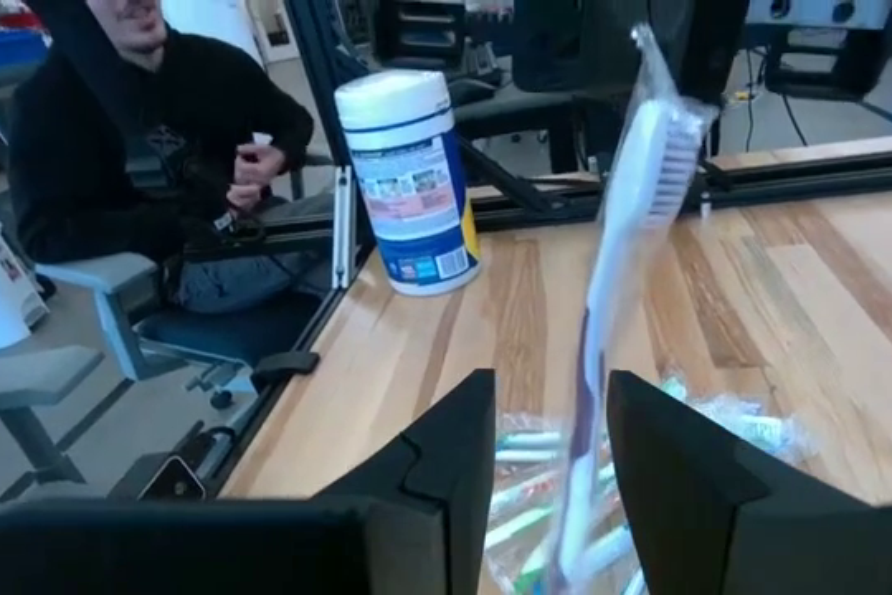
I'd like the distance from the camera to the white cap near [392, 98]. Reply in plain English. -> It's 479 millimetres away.
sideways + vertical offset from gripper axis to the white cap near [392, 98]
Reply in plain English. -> Roughly 109 millimetres to the left and 57 millimetres up.
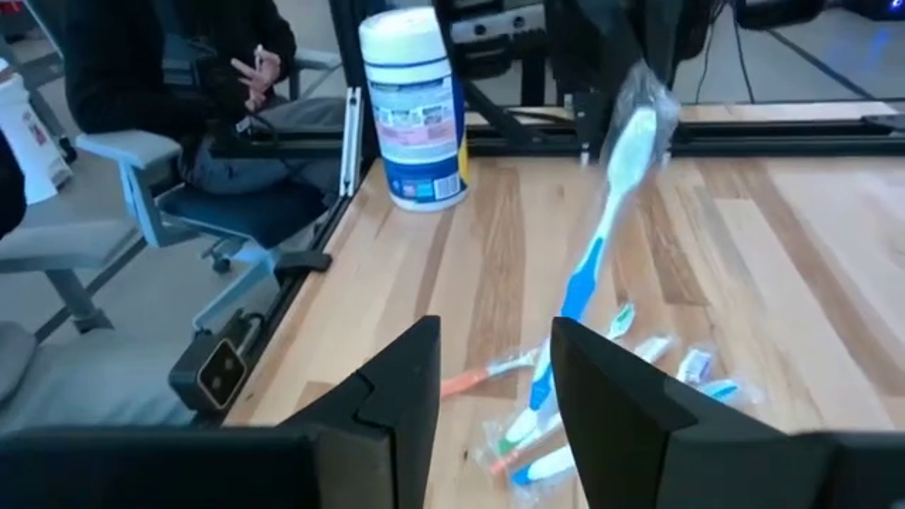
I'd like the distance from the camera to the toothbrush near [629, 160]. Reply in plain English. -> It's 168 millimetres away.
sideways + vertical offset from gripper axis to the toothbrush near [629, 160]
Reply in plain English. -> Roughly 54 millimetres to the right and 30 millimetres up.
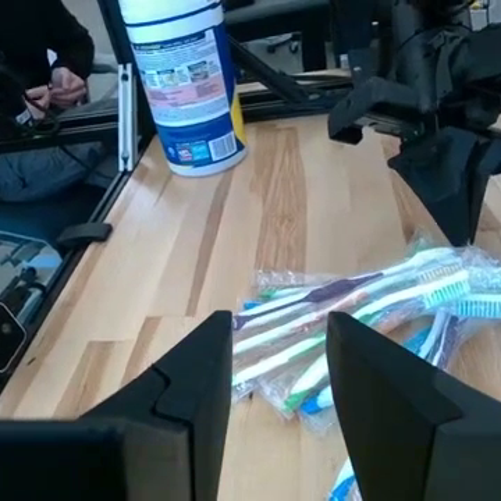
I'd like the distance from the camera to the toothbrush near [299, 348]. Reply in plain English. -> It's 303 millimetres away.
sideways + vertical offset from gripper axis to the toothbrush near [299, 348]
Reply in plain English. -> Roughly 31 millimetres to the right and 110 millimetres down.
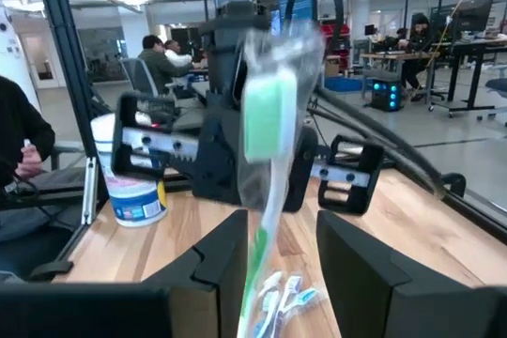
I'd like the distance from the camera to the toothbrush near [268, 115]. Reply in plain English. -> It's 97 millimetres away.
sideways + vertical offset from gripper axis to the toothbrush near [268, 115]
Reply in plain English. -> Roughly 6 millimetres to the left and 38 millimetres up.
